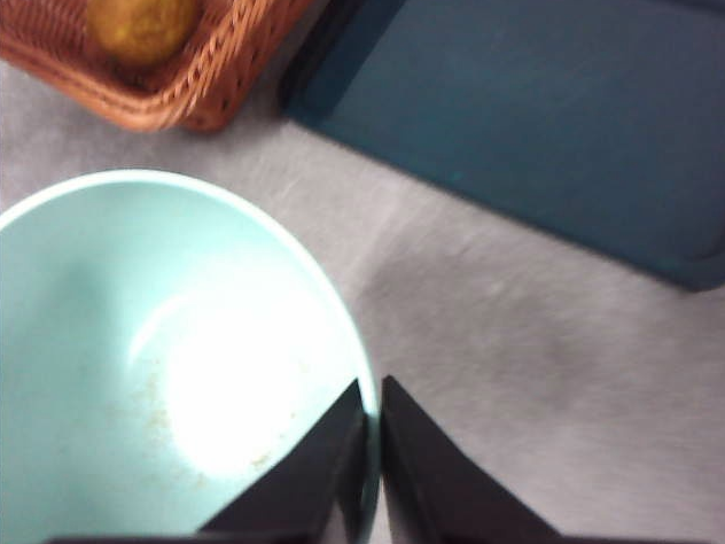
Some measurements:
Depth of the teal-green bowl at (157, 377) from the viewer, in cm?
16.8 centimeters
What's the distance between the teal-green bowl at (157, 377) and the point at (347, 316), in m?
0.092 meters
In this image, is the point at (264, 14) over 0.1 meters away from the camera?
Yes
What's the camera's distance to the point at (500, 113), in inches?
11.1 inches
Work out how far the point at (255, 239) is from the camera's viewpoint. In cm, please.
14.2 centimeters
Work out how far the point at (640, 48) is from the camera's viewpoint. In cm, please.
27.3 centimeters
